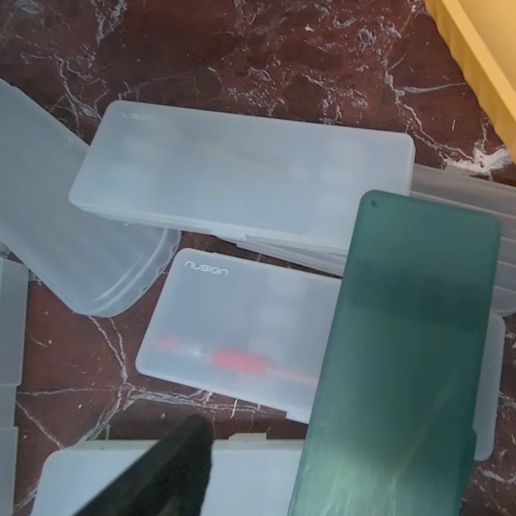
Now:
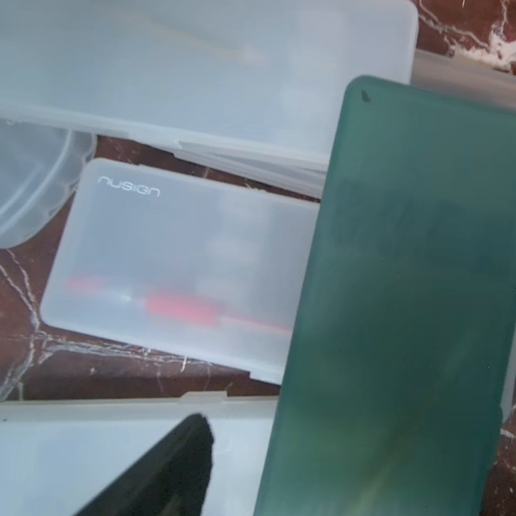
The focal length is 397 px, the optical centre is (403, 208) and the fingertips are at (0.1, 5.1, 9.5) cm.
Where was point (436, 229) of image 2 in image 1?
[425, 294]
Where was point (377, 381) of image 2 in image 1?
[380, 412]
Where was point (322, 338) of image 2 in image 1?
[341, 380]
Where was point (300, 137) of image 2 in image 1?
[329, 231]
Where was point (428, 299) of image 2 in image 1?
[418, 346]
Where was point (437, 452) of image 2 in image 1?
[425, 469]
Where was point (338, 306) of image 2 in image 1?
[352, 352]
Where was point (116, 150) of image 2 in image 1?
[194, 242]
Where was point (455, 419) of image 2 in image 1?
[439, 441]
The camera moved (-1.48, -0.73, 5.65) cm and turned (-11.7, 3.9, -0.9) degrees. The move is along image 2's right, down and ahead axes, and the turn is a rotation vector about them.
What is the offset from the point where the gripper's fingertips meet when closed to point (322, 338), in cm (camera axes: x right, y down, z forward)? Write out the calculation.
In image 1: (341, 380)
Lens distortion: small, but non-square pixels can throw off triangulation
Depth ≈ 12.6 cm
Right of the camera ≈ -2.6 cm
Down from the camera ≈ 3.9 cm
Offset = (right, down, depth) - fingertips = (-2.6, 3.9, 12.6) - (0.1, 5.1, 9.5) = (-2.7, -1.2, 3.1) cm
If I closed now, would that point be between the fingertips? no
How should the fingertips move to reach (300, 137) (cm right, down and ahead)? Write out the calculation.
In image 1: (329, 231)
Lens distortion: small, but non-square pixels can throw off triangulation
Depth ≈ 15.9 cm
Right of the camera = (x - centre x) * depth / focal length = (300 - 403) * 15.9 / 397 = -4.1 cm
Down from the camera = (y - centre y) * depth / focal length = (137 - 208) * 15.9 / 397 = -2.8 cm
Offset = (right, down, depth) - fingertips = (-4.1, -2.8, 15.9) - (0.1, 5.1, 9.5) = (-4.2, -7.9, 6.4) cm
If I closed now, would that point be between the fingertips? no
